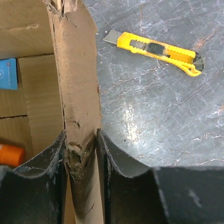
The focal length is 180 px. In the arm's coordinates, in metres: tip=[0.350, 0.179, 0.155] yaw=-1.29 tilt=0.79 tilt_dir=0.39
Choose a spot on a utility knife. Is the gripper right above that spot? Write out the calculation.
Utility knife: at (154, 48)
Where the gripper would land: (82, 134)
Error right in the image ≈ 0.088 m
Error up in the image ≈ 0.096 m
Image right, in the arm's axes = (cos(yaw), sin(yaw)) = (cos(-1.29), sin(-1.29)) = (0.277, -0.961)
Image up, in the arm's axes = (-sin(yaw), cos(yaw)) = (0.961, 0.277)
Move = error right × image right + error up × image up = 0.088 × (0.277, -0.961) + 0.096 × (0.961, 0.277) = (0.117, -0.058) m
Goal = tip + move = (0.350, 0.179) + (0.117, -0.058) = (0.467, 0.121) m
Distance to move = √(0.117² + (-0.058)²) = 0.131 m
Lined up (within 0.02 m)? 0.131 ≥ 0.02, so no
